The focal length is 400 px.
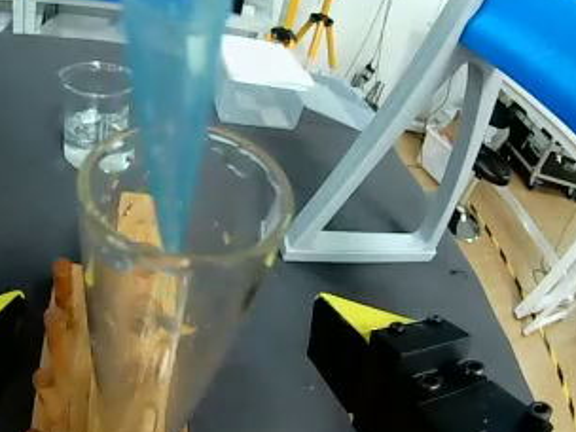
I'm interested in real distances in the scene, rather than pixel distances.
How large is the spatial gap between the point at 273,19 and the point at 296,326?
1760 mm

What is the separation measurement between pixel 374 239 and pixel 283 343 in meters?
0.139

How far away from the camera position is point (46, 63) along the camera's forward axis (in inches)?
16.93

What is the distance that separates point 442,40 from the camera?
0.225 m

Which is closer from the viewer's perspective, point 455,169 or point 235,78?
point 455,169

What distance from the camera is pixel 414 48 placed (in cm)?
253.9

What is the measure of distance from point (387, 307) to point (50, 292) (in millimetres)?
258

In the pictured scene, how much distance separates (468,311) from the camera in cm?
35.3

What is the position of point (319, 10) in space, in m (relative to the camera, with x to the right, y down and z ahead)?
(0.239, -1.171, 2.125)

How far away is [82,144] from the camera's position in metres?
0.298

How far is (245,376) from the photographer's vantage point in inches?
9.46

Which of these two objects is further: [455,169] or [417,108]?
[455,169]

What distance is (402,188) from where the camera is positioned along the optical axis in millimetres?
472

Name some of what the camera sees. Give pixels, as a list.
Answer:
- glass tube (169, 287)

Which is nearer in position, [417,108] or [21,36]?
[417,108]

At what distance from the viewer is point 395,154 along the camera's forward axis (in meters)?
0.532

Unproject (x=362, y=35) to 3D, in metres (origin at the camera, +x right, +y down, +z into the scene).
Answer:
(0.536, -1.119, 2.370)

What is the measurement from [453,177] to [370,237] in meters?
0.092
